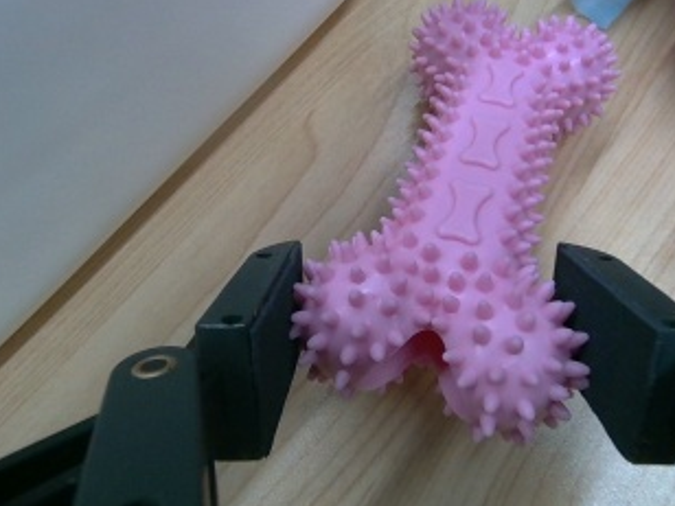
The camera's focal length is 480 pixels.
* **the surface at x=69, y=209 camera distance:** 12.3 centimeters
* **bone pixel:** x=465, y=259
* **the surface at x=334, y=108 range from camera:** 15.9 centimeters
